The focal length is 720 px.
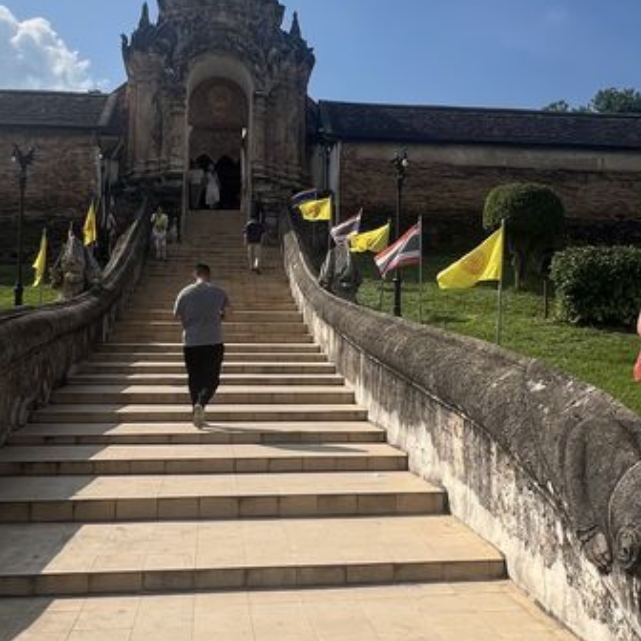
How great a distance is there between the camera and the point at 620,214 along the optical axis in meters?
25.0

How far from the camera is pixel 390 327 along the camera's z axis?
22.0ft

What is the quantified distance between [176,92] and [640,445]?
71.0 ft

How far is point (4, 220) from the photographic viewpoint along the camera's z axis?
22.5 m

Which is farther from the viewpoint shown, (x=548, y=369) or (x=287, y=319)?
(x=287, y=319)

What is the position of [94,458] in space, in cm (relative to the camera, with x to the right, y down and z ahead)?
(-170, 103, 551)

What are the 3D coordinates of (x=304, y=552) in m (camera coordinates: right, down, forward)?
(-0.09, 1.29, 4.14)

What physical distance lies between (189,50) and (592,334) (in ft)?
53.3

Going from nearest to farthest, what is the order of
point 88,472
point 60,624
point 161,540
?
1. point 60,624
2. point 161,540
3. point 88,472

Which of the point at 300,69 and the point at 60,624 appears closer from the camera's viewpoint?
the point at 60,624

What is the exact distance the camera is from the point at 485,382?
4334mm

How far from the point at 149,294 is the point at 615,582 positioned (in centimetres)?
1121

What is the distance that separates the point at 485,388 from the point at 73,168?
21.2 meters

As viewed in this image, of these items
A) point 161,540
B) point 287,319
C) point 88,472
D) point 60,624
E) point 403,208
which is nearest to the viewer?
point 60,624

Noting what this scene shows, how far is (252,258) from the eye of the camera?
15.3 m

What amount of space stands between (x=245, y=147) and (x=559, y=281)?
509 inches

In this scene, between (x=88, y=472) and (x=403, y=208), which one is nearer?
(x=88, y=472)

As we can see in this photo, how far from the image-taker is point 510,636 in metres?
3.30

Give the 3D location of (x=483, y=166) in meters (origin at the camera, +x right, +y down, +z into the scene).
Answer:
(5.61, -5.33, 24.72)

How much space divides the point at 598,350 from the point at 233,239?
33.7 feet

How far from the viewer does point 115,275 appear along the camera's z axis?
39.2 feet

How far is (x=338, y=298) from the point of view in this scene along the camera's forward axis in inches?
378

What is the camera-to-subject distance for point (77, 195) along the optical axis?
22.8m
